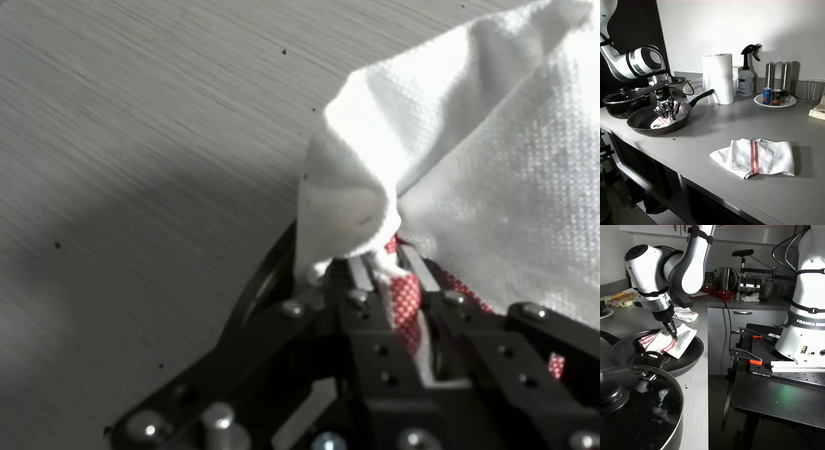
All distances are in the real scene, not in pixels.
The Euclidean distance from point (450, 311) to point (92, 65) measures 222 mm.
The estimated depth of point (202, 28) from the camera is 228 mm.
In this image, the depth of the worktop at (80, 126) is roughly 245 mm.
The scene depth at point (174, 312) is 230 mm.
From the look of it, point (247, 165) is 221 mm from the camera.
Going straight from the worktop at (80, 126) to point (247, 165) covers 98 mm.
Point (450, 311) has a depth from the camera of 122 mm.
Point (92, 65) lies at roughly 244 mm from the camera.
